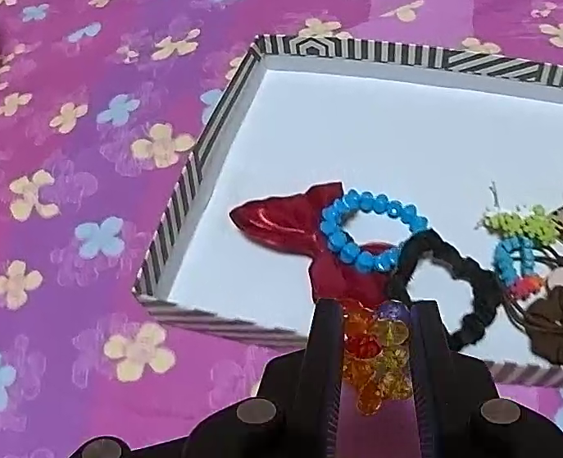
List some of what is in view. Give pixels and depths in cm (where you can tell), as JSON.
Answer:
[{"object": "blue bead bracelet", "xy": [372, 231]}, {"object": "black scrunchie", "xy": [446, 285], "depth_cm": 27.1}, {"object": "red bow", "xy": [290, 223], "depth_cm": 28.9}, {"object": "striped-rim box", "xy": [446, 61], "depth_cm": 33.8}]

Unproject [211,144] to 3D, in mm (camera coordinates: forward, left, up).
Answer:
(327, 47, 55)

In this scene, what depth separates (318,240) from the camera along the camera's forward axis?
27.7cm

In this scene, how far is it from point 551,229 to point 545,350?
0.07 m

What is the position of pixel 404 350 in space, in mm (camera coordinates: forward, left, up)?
(123, -30, -31)

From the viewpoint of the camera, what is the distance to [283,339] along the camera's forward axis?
244 mm

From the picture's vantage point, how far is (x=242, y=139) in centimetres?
35.6

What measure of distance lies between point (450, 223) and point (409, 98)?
11.3 cm

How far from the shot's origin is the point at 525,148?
1.035 ft

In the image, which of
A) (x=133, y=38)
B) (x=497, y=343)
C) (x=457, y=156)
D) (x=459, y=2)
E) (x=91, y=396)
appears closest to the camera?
(x=497, y=343)

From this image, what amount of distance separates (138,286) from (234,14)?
31.1 centimetres

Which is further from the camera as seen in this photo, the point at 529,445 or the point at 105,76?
the point at 105,76

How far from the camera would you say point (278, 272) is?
0.963 ft

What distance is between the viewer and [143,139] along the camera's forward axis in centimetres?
37.7

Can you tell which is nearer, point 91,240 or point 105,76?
point 91,240

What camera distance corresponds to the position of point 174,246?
295 millimetres

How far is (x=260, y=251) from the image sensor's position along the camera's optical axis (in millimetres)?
303

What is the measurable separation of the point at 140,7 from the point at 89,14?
2.57 inches
